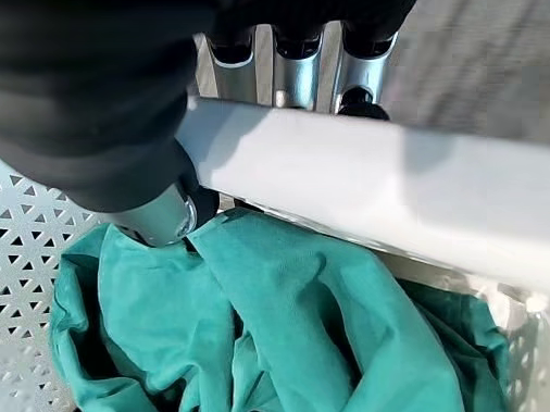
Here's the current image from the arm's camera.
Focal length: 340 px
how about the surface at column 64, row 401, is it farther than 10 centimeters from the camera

yes

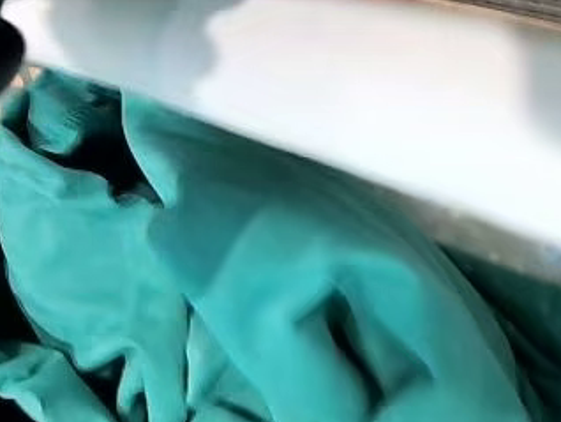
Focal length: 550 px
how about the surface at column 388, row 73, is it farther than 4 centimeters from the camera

yes

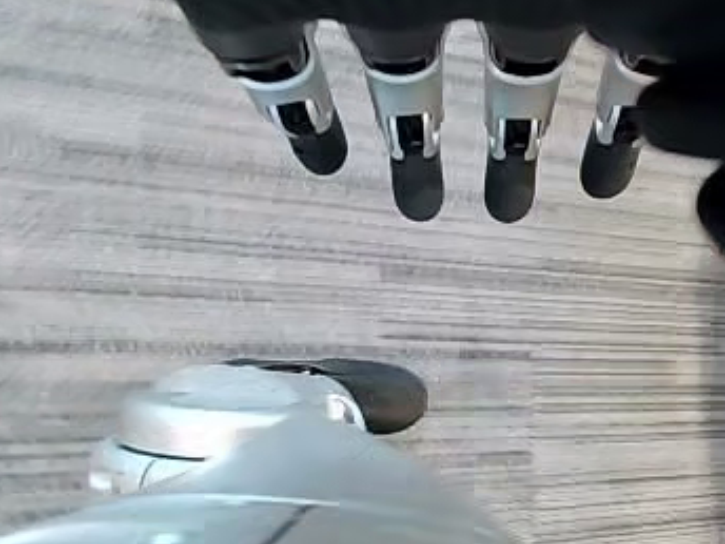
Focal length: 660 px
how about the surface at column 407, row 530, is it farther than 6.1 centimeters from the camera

yes

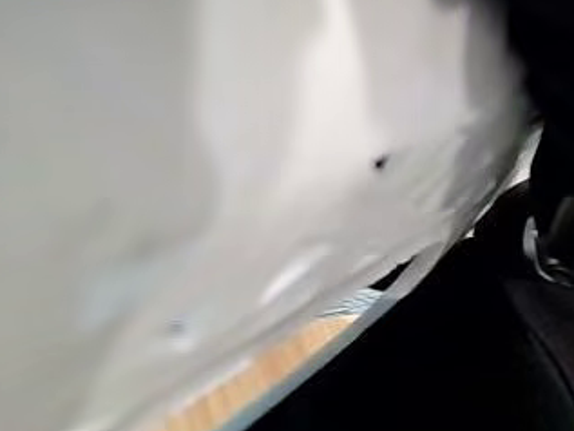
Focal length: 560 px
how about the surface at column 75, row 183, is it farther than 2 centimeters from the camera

yes

